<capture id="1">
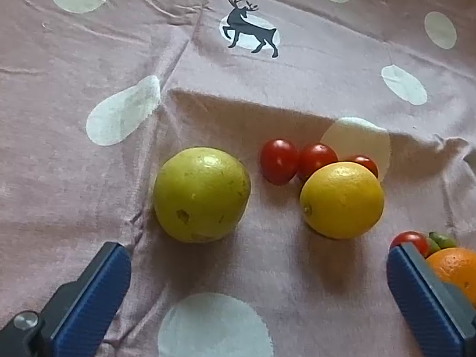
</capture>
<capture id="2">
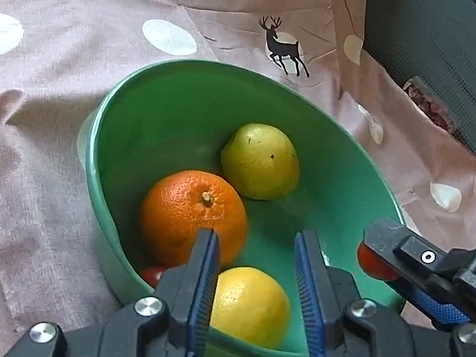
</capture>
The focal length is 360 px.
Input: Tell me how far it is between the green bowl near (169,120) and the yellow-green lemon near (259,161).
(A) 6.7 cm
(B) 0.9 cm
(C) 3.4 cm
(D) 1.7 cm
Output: A
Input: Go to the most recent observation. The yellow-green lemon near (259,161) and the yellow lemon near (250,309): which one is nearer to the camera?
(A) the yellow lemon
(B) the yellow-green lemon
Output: A
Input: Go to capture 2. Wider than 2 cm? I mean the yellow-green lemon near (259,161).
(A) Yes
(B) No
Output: A
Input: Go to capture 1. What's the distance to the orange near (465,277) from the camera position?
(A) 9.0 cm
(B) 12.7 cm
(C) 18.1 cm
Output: C
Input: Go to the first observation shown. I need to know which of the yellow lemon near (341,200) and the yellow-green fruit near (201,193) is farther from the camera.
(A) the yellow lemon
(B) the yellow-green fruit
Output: A
